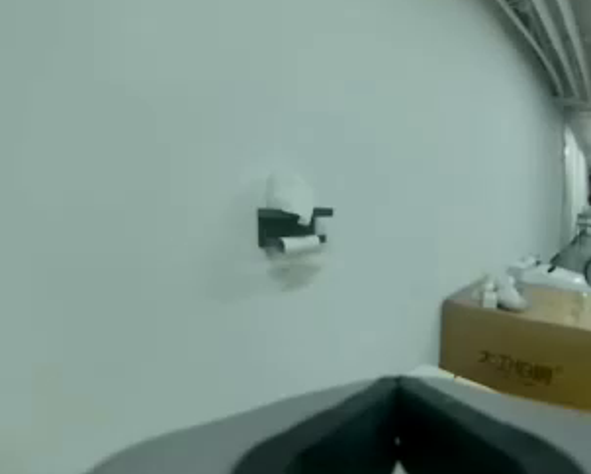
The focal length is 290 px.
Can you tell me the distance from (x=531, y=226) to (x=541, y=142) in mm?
922

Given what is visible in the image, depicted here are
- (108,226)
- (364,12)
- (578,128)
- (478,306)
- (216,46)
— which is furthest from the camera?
(578,128)

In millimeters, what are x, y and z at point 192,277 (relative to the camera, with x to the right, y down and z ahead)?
(-225, 86, 656)

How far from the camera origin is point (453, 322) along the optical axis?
3.831ft

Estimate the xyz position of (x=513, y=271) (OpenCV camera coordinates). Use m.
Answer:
(1.284, 0.217, 1.435)

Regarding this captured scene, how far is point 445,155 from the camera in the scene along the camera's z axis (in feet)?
3.803

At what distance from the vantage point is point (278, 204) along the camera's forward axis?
26.01 inches

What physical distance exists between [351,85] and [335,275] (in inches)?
23.16

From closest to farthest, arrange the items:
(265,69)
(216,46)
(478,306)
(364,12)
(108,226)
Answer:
(108,226)
(216,46)
(265,69)
(364,12)
(478,306)

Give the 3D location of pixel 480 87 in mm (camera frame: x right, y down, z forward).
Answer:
(999, -872, 1332)

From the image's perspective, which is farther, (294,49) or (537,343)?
(537,343)

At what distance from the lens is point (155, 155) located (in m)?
0.593

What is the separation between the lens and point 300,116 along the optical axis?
2.504ft

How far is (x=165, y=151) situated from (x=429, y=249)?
1.003 meters

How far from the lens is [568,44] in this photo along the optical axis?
158.9 centimetres

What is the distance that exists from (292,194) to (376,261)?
0.449m

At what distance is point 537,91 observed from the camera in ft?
6.678

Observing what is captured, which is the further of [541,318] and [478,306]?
[478,306]

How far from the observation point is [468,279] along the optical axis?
135.6 cm

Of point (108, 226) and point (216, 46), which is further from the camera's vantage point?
point (216, 46)

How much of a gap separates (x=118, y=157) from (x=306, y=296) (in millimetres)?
556

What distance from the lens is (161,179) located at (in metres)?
0.605

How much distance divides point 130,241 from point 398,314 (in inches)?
35.15
